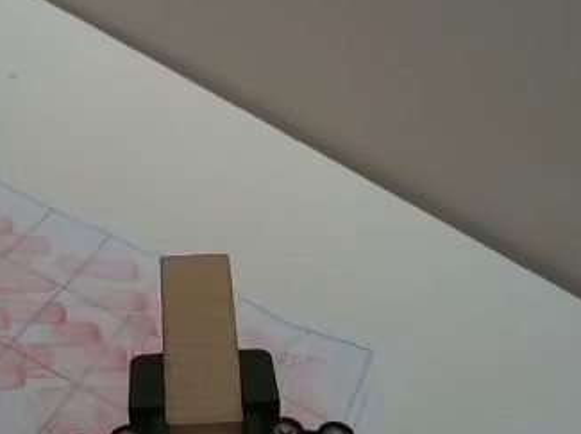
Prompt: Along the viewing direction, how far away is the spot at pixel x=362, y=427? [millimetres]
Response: 275

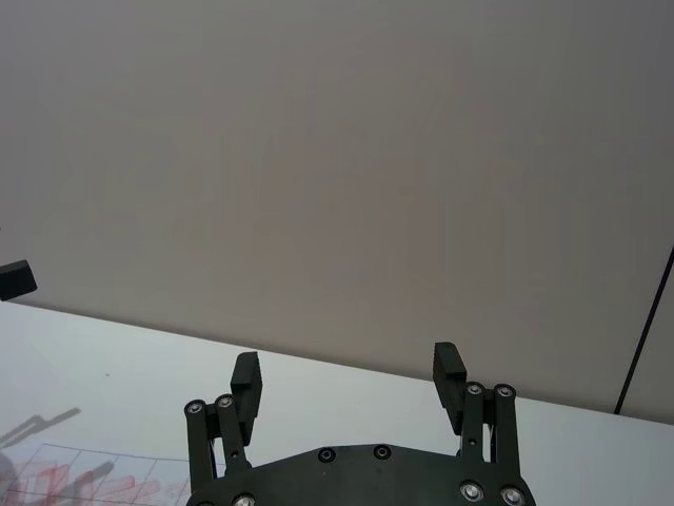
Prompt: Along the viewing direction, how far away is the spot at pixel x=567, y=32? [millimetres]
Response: 294

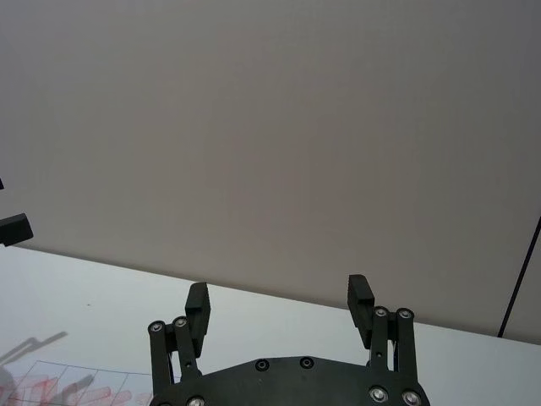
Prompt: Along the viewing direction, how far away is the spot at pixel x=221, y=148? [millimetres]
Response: 372

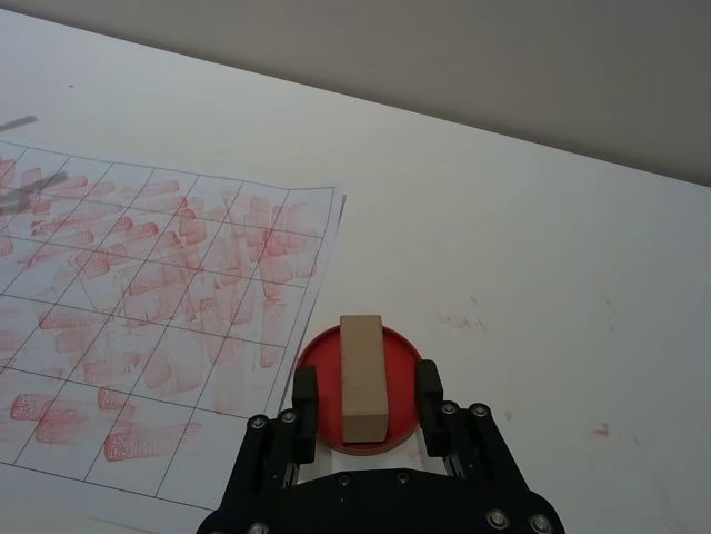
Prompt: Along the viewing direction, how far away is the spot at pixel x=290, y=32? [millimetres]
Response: 333

